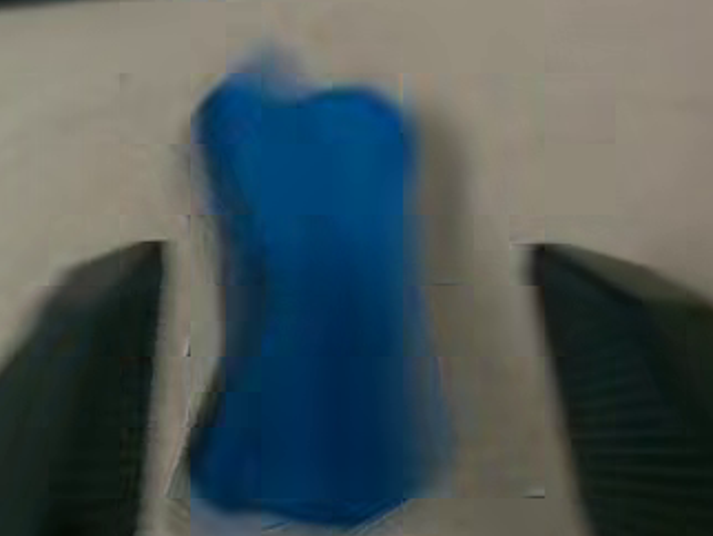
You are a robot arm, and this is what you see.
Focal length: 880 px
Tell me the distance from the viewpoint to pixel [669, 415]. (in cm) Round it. 8 centimetres.
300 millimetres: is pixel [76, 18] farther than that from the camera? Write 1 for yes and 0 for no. 0
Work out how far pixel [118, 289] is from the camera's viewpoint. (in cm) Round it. 8 centimetres.
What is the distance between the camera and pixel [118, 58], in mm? 155 millimetres.
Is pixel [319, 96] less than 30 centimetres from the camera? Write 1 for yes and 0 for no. 1
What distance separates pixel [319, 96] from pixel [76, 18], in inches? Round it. 2 inches.
